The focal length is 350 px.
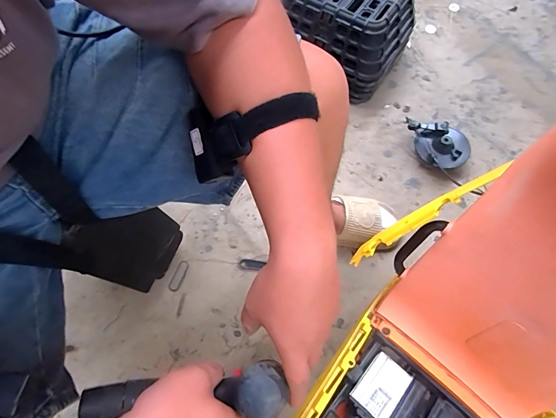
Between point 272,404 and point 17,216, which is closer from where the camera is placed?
point 272,404

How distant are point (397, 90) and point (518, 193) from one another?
64.3 centimetres

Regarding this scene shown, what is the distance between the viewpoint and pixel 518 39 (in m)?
1.036

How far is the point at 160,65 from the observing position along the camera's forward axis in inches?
13.65

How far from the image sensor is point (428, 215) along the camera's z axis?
1.747 feet

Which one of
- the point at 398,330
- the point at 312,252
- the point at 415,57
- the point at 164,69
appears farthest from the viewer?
the point at 415,57

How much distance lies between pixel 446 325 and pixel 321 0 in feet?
2.369

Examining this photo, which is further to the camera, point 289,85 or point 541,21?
point 541,21

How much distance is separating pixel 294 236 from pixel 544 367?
1.598 feet

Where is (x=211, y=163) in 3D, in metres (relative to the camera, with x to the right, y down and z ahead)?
(-0.062, -0.043, 0.329)

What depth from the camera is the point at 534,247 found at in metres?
0.426

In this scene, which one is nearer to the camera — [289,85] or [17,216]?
[289,85]

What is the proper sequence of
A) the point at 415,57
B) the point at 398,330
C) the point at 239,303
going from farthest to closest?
the point at 415,57 → the point at 239,303 → the point at 398,330

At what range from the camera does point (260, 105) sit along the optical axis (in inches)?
10.87

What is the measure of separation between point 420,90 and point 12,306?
3.326 ft

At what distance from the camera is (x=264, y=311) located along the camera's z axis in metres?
0.303

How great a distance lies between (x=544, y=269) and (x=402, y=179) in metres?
0.483

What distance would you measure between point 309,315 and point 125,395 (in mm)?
183

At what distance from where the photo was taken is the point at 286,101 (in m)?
0.278

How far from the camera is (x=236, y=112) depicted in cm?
28.4

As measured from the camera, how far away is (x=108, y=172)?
41.3 cm

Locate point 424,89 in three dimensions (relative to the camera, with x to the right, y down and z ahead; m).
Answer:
(0.411, -0.336, 0.987)

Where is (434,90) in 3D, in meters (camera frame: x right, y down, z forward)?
(0.437, -0.329, 0.982)
